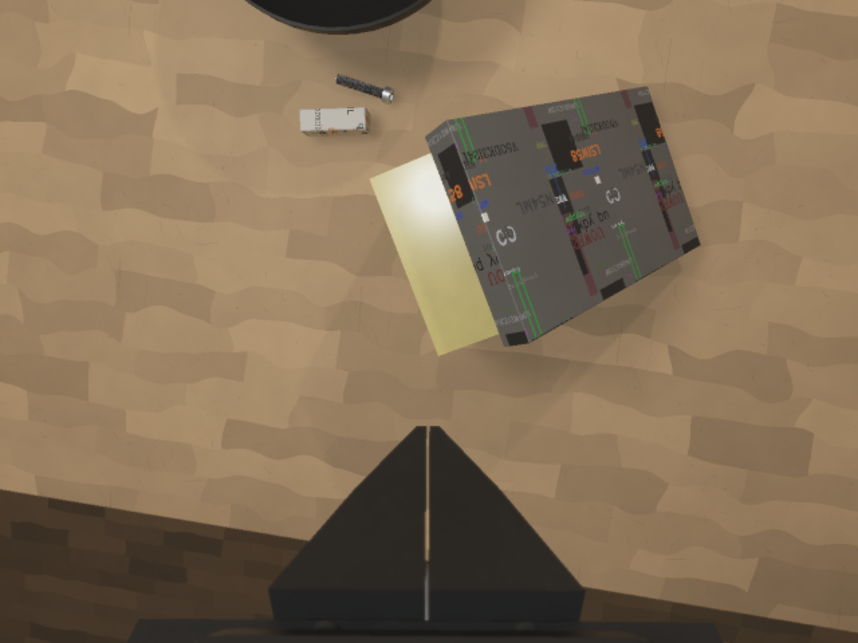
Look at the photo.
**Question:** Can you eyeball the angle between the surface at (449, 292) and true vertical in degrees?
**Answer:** 90°

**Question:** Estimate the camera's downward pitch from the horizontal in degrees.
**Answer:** 81°

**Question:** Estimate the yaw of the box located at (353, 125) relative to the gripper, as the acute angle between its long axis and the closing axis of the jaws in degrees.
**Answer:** 1°

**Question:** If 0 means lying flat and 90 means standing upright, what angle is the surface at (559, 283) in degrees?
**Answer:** 43°

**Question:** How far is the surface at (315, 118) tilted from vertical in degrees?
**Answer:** 90°

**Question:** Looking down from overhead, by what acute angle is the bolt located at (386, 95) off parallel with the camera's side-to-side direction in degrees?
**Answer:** 19°

